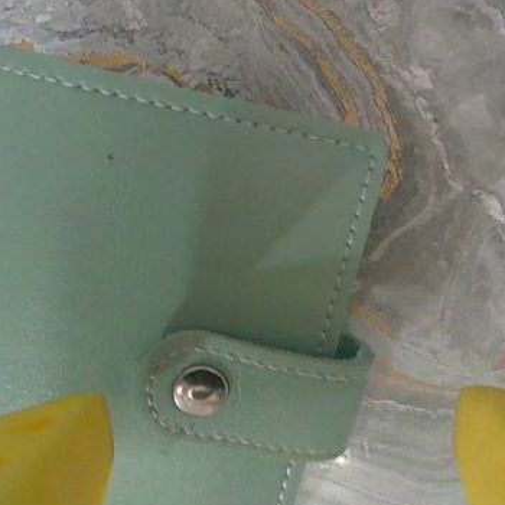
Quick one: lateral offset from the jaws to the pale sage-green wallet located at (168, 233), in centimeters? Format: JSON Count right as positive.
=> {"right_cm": -2.0}
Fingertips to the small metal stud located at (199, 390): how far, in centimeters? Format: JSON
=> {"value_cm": 1.7}
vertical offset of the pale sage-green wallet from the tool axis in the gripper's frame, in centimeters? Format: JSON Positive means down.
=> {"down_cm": -2.5}
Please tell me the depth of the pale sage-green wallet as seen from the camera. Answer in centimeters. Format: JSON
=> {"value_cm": 10.0}
